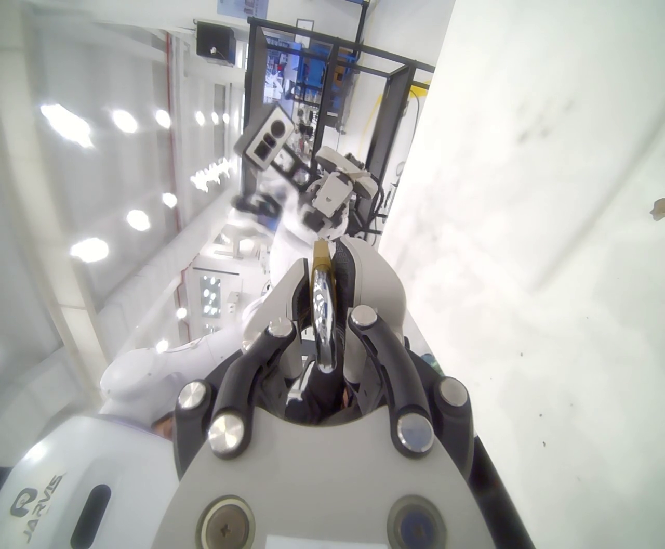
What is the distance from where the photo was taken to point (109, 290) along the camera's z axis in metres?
3.15

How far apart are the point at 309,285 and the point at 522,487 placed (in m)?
0.26

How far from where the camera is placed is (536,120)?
22.1 cm

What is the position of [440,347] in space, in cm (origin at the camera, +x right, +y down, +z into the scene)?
(14.7, 10.6, 33.0)

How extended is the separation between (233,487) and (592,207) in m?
0.26

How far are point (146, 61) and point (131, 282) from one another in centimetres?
289.7

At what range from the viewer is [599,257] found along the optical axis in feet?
0.54

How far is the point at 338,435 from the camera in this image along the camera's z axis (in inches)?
2.39

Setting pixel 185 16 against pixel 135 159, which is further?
pixel 135 159

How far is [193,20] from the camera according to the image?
261.7 cm

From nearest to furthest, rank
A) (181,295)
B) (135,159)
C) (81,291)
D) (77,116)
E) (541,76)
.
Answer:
(541,76) → (77,116) → (81,291) → (135,159) → (181,295)

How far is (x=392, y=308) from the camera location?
10.2 centimetres

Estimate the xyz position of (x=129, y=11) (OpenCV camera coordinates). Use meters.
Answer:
(-1.999, -2.550, 2.176)

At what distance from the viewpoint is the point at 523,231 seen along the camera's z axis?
0.23 metres

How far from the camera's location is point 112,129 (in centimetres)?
267.6

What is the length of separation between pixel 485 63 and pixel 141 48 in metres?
4.19

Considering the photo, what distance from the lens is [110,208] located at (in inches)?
115.04

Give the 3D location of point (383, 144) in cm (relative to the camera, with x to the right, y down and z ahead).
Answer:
(25.8, -58.9, 119.4)

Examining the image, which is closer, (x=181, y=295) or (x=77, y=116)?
(x=77, y=116)

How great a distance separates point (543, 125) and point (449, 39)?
30.4 centimetres

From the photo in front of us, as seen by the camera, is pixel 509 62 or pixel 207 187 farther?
pixel 207 187

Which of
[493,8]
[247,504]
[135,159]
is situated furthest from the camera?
[135,159]

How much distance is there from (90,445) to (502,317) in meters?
0.54
